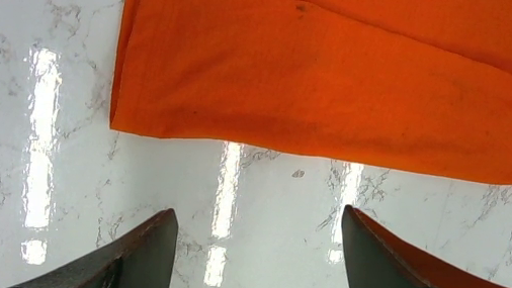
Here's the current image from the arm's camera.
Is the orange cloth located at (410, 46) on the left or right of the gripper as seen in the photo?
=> right
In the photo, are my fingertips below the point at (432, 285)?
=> no
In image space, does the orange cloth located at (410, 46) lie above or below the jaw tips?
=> above
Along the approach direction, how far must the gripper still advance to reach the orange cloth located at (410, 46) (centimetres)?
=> 20.7 cm
